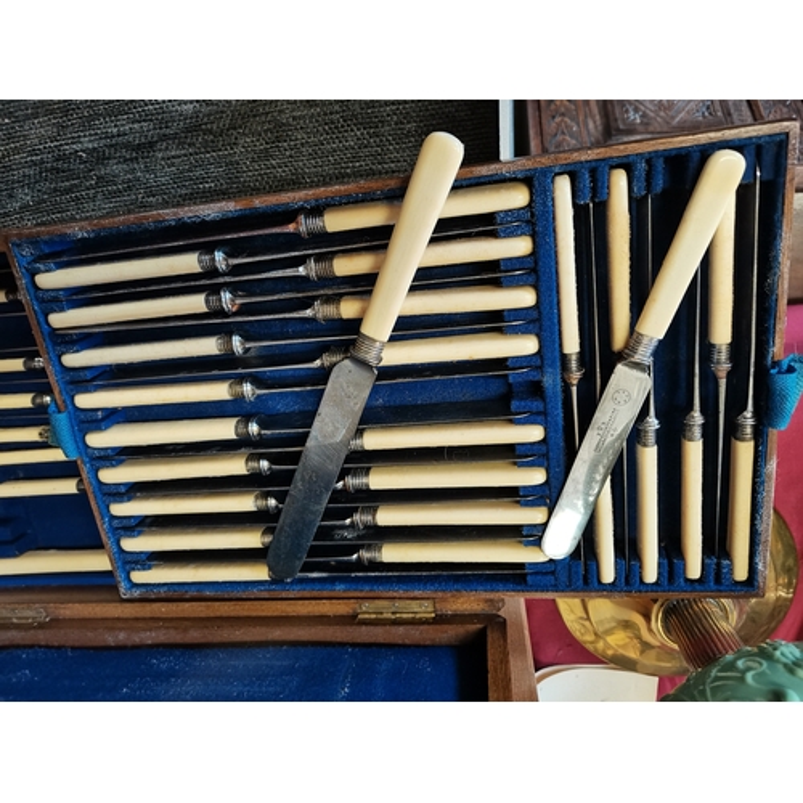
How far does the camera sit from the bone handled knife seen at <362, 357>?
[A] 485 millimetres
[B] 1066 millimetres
A
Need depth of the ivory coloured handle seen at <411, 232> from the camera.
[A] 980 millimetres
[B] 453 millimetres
B
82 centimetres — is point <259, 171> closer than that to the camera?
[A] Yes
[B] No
A
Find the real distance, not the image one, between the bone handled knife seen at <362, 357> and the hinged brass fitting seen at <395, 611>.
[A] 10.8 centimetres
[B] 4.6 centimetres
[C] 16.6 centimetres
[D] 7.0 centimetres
C
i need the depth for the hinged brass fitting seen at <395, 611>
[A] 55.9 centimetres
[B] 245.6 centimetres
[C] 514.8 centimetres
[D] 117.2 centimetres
A
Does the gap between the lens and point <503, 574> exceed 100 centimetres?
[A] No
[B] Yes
A
